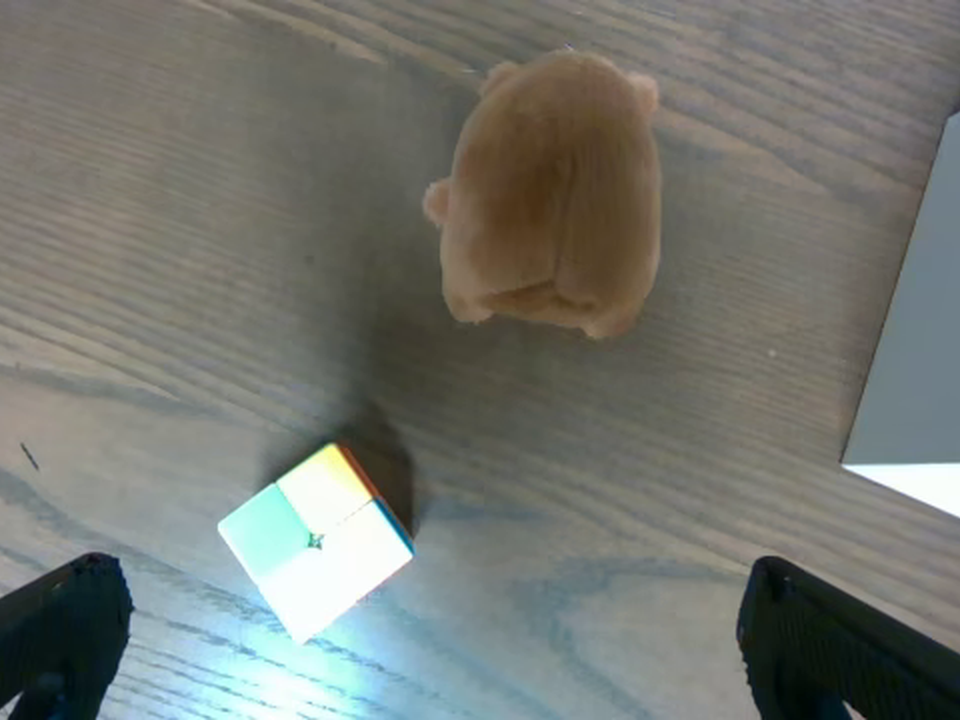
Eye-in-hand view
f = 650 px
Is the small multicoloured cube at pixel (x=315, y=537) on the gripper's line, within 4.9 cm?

No.

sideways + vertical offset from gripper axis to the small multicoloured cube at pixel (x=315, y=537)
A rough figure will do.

It's 1 in left and 3 in down in the gripper's frame.

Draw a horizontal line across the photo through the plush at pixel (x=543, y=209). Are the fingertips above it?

No.

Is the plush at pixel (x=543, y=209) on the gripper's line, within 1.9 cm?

No.

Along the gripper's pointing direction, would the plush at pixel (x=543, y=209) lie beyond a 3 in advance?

Yes.

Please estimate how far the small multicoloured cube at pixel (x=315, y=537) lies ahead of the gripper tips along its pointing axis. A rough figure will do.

4 in in the pointing direction.

